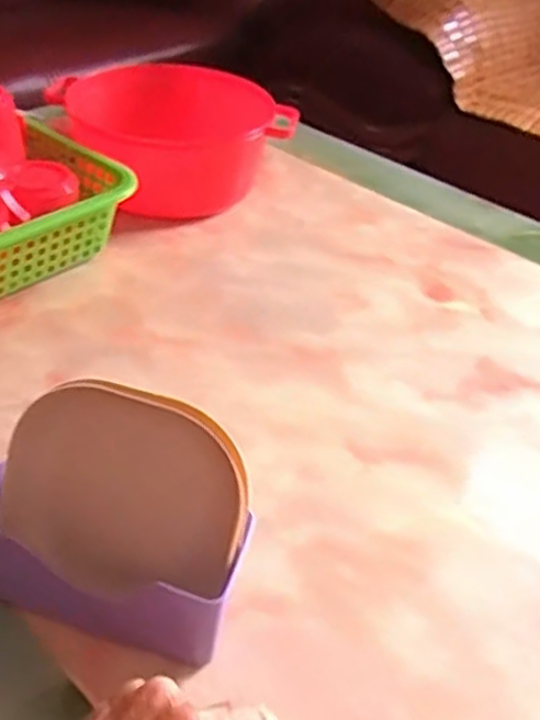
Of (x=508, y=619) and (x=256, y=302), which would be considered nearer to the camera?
(x=508, y=619)

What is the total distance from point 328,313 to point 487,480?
21.0 cm

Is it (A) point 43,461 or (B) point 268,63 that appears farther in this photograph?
(B) point 268,63

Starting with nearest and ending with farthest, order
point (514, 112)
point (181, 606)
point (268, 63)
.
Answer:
point (181, 606) → point (514, 112) → point (268, 63)

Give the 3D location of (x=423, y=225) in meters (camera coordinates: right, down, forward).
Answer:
(0.162, -0.144, 0.848)

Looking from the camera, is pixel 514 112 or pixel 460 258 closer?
pixel 460 258

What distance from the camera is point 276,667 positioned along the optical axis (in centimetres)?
42.8

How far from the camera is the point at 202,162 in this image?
2.590 ft

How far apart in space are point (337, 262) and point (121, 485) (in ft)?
1.292

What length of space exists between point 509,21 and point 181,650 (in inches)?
53.46

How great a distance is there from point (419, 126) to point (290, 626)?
1106mm

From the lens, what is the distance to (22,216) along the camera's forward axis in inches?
24.59

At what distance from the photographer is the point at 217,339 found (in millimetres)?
652

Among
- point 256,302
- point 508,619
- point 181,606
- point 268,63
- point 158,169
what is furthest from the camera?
point 268,63

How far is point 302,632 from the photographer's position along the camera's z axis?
0.448 m

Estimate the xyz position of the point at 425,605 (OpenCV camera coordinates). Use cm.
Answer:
(9.0, 14.3, 47.2)

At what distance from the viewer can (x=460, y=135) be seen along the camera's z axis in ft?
4.406

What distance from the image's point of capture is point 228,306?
0.693m

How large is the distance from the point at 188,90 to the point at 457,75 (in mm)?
619

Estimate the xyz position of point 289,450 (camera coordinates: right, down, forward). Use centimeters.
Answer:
(1.3, 6.4, 56.0)

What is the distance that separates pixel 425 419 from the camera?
60.1cm

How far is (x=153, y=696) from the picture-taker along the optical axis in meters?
0.318

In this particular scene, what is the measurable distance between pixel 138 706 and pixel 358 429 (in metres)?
0.301
